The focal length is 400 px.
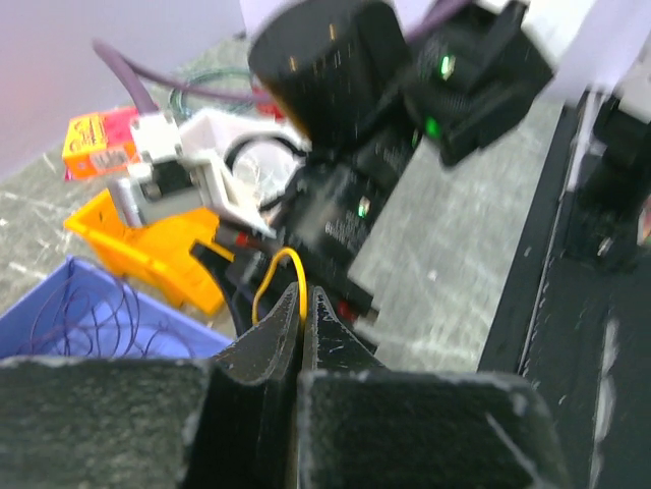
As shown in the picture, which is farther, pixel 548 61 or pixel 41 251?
pixel 41 251

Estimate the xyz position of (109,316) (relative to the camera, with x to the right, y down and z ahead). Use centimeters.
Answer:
(-23.1, 7.4, 42.4)

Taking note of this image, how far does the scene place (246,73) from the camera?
2.511 ft

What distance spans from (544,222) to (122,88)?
0.73m

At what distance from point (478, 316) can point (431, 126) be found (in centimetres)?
24.7

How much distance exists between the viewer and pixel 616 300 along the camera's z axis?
402 mm

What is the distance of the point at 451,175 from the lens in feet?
1.79

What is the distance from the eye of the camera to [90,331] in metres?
0.41

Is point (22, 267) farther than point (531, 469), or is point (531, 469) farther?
point (22, 267)

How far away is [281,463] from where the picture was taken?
2.76 inches

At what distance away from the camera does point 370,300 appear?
0.770 feet

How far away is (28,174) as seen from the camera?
1.974 feet

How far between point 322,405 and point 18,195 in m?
0.70

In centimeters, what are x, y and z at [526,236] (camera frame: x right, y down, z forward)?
(23.9, -1.2, 46.8)

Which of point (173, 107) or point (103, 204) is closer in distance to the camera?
point (103, 204)

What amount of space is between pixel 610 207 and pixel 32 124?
819 mm

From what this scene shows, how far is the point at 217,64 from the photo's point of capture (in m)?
0.81
